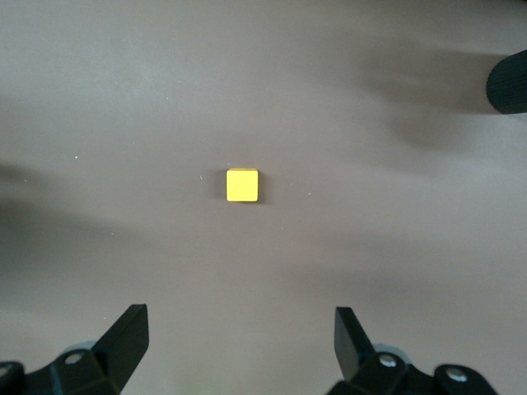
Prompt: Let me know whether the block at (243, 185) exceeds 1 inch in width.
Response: yes

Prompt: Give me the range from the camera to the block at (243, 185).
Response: The depth is 51.4 centimetres.

